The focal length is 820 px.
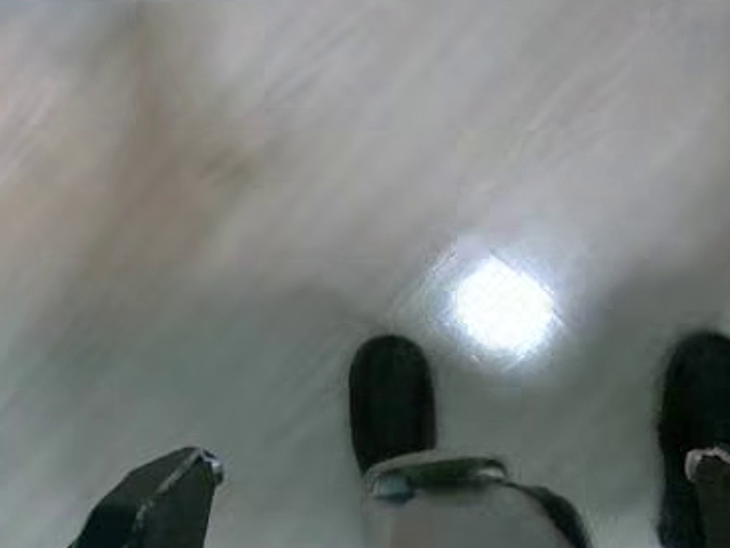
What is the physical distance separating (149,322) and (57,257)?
8.6 centimetres

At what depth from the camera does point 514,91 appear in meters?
0.63

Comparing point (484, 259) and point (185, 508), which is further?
point (484, 259)

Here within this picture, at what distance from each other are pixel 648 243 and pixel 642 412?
0.432 feet

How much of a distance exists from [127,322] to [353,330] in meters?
0.17

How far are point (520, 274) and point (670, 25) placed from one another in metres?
0.22

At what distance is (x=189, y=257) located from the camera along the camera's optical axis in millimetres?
619

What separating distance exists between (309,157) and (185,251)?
0.12m

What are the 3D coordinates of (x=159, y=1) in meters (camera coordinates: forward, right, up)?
(0.632, -0.151, 0.200)

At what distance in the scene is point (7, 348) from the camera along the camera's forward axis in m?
0.62

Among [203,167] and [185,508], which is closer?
[185,508]

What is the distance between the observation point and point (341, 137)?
62.8 cm

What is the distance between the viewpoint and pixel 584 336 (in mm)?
626

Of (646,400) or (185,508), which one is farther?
(646,400)

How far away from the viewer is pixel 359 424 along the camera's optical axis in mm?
602

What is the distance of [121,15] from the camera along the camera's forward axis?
631 mm

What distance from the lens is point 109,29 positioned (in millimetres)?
631

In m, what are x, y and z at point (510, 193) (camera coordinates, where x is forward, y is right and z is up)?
(0.630, 0.111, 0.061)

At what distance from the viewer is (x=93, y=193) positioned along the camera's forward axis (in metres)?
0.63

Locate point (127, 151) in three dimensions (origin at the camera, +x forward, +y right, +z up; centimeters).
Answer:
(63.0, -17.7, 9.0)

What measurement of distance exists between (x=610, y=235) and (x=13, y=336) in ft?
1.51
